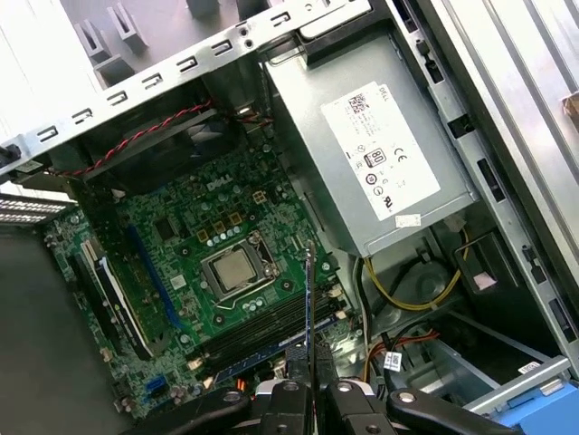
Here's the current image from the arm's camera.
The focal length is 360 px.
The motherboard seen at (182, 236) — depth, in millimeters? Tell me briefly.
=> Approximately 349 mm.
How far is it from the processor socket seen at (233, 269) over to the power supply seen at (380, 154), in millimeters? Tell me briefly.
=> Around 193 mm, point to point.
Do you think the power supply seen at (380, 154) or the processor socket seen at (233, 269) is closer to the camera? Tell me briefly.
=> The nearer one is the power supply.
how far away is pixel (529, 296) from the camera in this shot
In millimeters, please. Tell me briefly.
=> 220 mm, roughly.
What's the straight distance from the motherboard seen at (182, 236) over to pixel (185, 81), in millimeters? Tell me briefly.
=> Around 179 mm, point to point.
